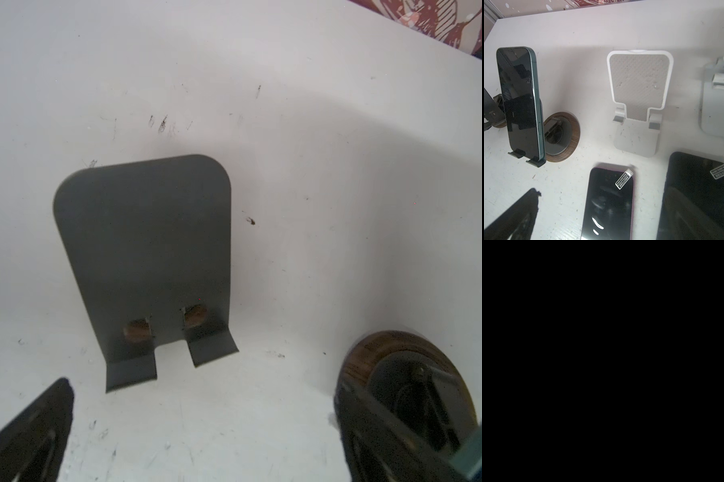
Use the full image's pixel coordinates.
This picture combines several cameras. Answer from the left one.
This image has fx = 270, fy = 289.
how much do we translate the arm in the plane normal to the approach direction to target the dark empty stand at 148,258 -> 0.022 m to the left, 0.027 m up.
